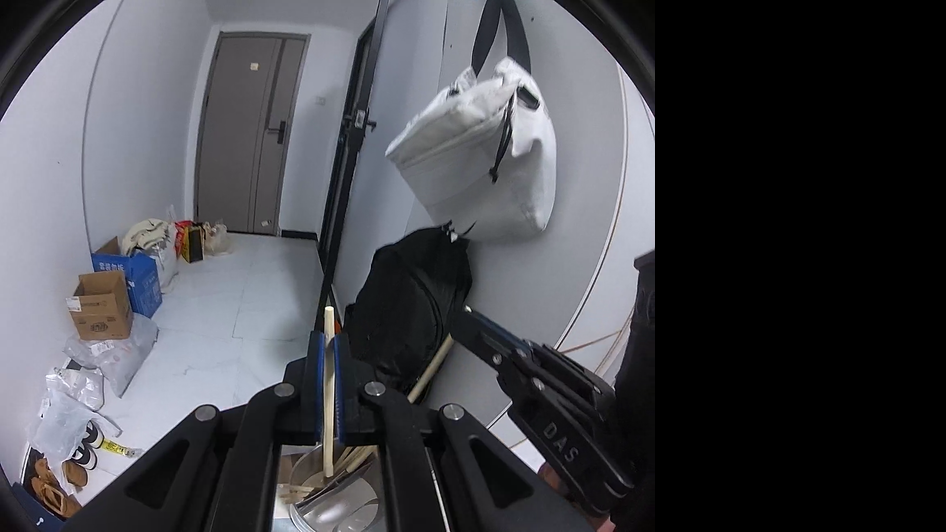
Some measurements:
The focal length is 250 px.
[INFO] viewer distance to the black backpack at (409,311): 0.4 m
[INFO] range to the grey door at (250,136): 1.9 m
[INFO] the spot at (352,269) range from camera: 1.2 m
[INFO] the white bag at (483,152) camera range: 0.2 m
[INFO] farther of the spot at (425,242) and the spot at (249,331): the spot at (249,331)
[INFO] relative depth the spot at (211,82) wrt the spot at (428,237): 1.1 m
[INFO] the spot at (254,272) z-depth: 1.7 m
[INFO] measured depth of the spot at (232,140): 1.9 m
